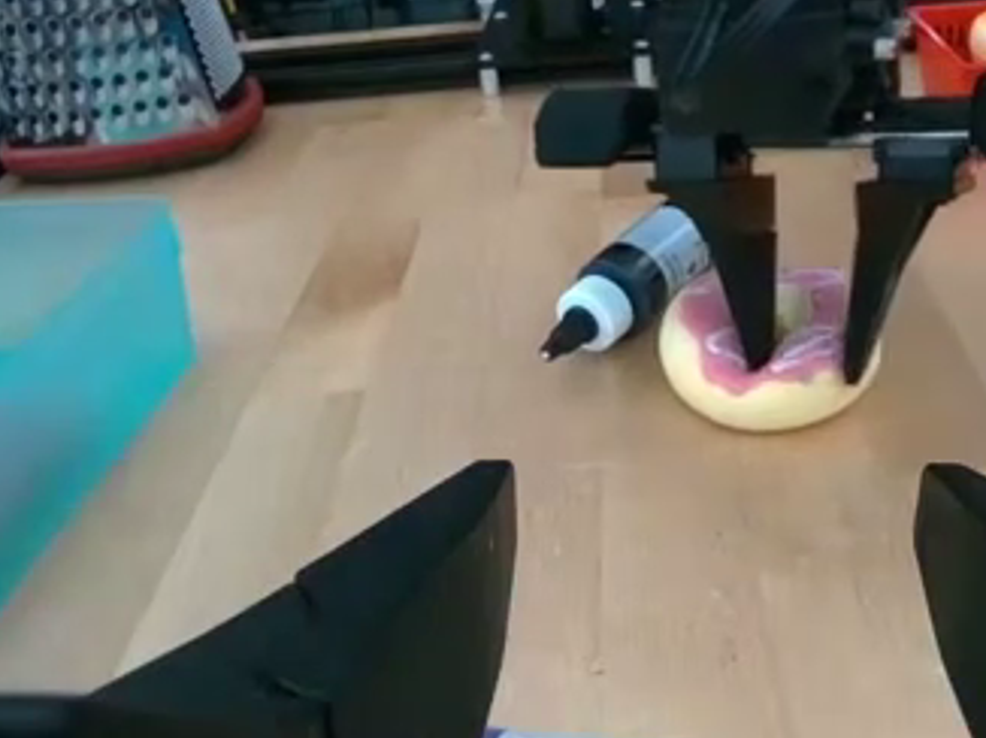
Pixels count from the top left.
The left/right gap between the gripper fingers and the black-capped bottle at pixel (630, 282) measures 0.8 centimeters left.
The distance separating the doughnut at pixel (706, 391) from the fingertips is 24.4 centimeters.
Looking through the camera, the black-capped bottle at pixel (630, 282) is about 39.6 centimeters away.
